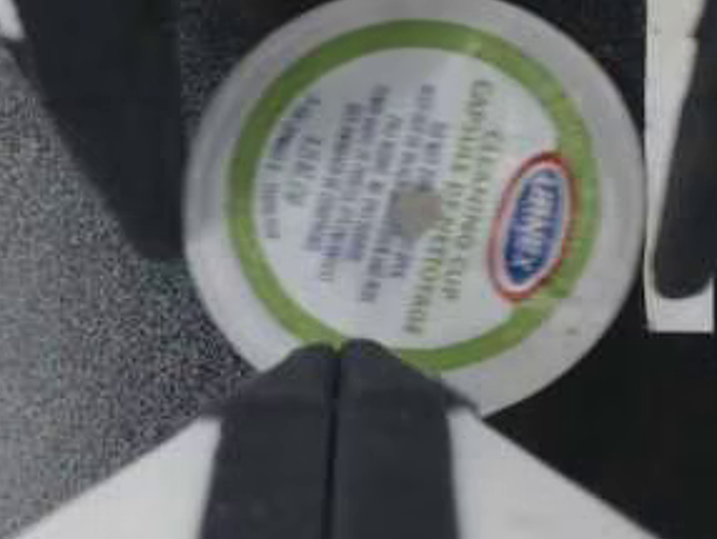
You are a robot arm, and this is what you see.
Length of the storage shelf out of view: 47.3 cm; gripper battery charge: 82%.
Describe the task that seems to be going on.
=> The gripper seems to be picking up or handling a round pod with a printed lid.
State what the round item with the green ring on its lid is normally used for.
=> It is normally used to clean a single-serve coffee brewer.
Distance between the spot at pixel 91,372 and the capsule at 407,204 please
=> 5.6 centimetres.
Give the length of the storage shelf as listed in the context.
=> The storage shelf is listed as 47.3 cm long.
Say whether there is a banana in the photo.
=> No, there is no banana in the photo.
